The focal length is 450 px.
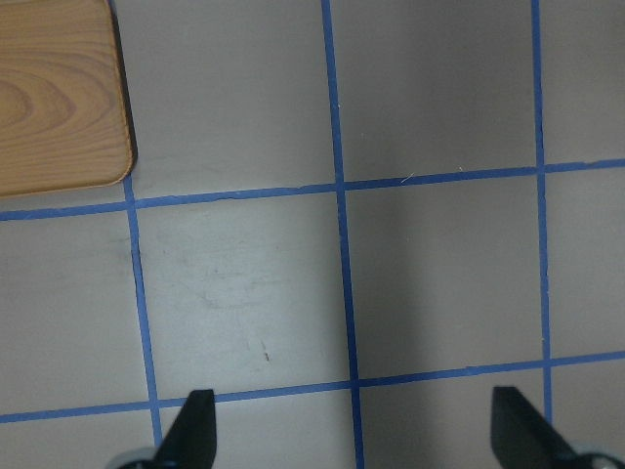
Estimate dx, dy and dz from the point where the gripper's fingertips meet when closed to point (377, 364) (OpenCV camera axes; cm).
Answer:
(6.2, 10.1, 38.8)

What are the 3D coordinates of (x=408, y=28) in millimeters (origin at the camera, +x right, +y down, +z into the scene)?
(105, -234, 516)

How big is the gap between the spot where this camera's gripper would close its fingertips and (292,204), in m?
0.379

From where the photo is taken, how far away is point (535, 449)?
116mm

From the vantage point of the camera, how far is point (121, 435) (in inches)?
21.22

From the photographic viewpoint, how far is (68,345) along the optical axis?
1.727ft

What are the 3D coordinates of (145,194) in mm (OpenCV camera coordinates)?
(-195, -44, 516)

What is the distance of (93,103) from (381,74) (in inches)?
12.81

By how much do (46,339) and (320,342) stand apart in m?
0.320

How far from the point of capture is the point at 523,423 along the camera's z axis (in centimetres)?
12.3

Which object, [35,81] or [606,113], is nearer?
[35,81]

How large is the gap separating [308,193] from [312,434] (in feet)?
0.960

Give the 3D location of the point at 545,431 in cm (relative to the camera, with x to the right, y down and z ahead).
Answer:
(6.0, 5.2, 11.7)

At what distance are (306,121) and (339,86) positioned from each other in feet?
0.181

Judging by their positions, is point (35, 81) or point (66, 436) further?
point (66, 436)

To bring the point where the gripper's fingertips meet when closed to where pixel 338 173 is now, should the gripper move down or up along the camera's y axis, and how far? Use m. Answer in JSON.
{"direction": "up", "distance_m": 0.129}

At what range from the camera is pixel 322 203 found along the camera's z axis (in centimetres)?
52.8

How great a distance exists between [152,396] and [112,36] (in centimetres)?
41.4

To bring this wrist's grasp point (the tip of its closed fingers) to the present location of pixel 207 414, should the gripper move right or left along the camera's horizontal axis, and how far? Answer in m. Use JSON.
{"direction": "left", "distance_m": 0.045}

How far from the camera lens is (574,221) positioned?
54.6 cm

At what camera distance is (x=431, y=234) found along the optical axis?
1.765 feet

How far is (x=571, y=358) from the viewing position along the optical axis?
22.09 inches

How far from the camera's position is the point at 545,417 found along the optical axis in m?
0.566

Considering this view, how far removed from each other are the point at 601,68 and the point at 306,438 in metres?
0.566
